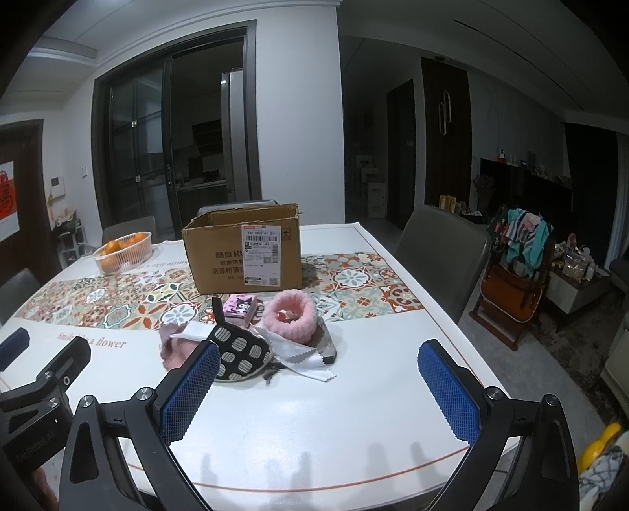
1. Which one is more distant from the lens: the pink rag @ <174, 347> or the small pink tissue pack @ <240, 306>?
the small pink tissue pack
2. Checking: how far is point <204, 120> from my camera right now? Answer in feet.
around 9.5 feet
3. Where along the depth axis is point <361, 202>, counting from the camera? Answer in feet.
around 12.4 feet
